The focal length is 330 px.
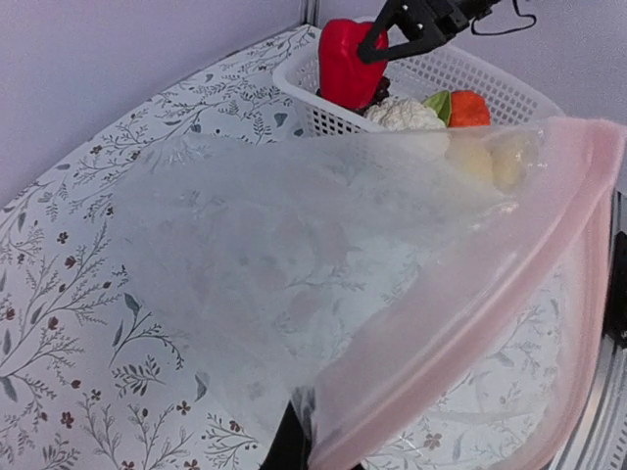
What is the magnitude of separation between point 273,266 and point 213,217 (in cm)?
8.7

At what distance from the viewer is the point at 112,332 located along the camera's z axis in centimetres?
28.3

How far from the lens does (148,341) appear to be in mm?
284

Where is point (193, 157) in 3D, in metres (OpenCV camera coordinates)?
(-0.147, -0.093, 0.397)

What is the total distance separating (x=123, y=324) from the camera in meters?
0.289

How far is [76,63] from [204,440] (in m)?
0.485

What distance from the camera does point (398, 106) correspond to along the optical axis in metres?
0.364

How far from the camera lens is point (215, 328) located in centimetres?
29.4

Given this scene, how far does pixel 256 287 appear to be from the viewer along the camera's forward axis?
1.017 feet

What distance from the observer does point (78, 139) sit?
0.419 m

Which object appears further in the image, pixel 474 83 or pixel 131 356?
pixel 474 83

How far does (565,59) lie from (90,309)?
0.743 meters

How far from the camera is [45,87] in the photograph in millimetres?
324

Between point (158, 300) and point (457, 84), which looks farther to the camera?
point (457, 84)

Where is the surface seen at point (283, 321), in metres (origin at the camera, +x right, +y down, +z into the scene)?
(-0.024, 0.083, 0.295)

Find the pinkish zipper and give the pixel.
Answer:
(460, 343)

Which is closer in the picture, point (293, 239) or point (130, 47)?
point (293, 239)

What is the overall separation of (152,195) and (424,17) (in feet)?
1.120
